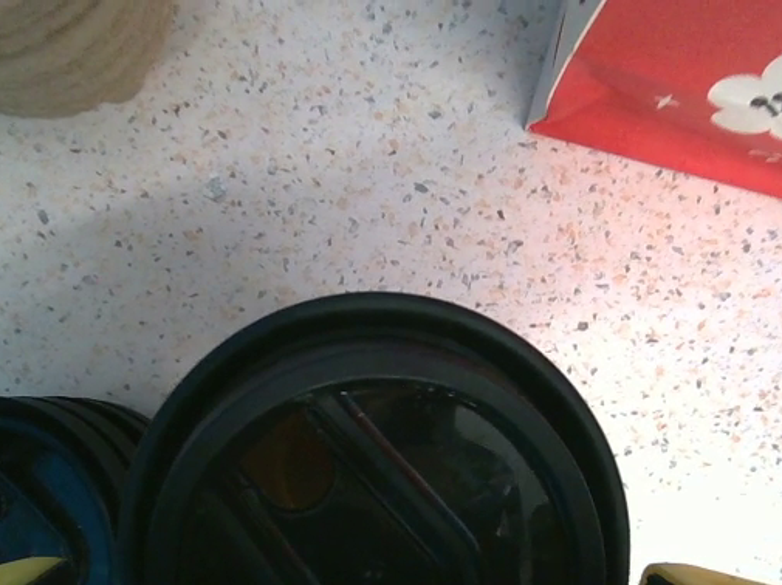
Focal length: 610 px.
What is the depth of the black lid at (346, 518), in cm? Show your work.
Actual size ≈ 8.2 cm
Endpoints: (123, 518), (626, 518)
Size in the image = 626 - 123 = 503 px
Depth = focal length · actual size / size in the image = 610 · 8.2 / 503 = 9.9 cm
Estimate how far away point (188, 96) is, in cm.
21.5
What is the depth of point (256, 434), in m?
0.090
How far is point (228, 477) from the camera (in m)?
0.091
